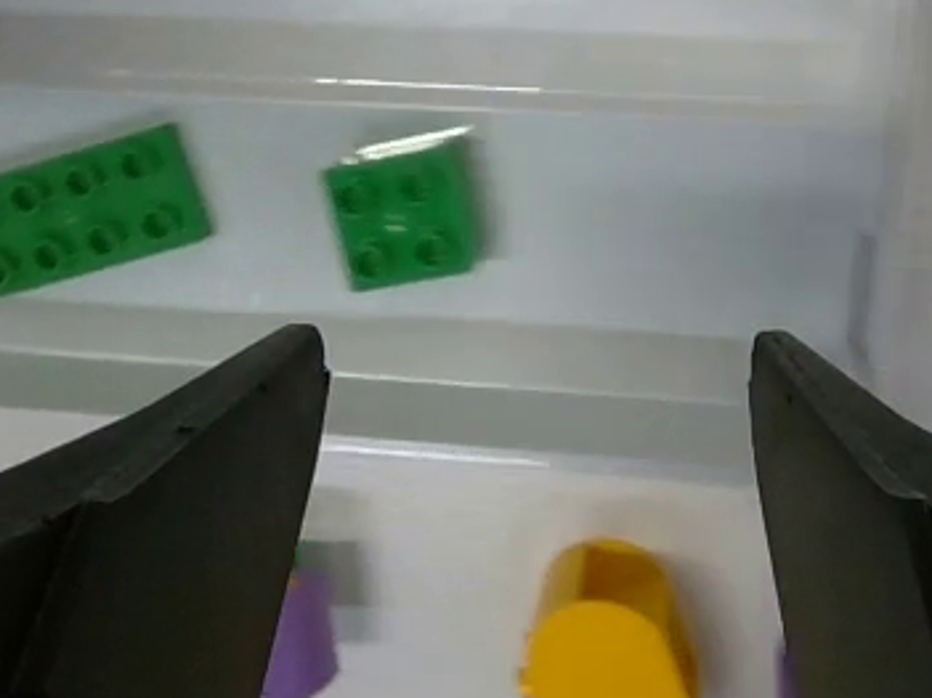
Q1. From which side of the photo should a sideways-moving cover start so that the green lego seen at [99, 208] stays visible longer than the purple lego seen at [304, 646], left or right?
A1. right

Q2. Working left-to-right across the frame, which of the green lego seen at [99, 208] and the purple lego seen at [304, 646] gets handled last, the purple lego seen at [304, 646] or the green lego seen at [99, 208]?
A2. the purple lego

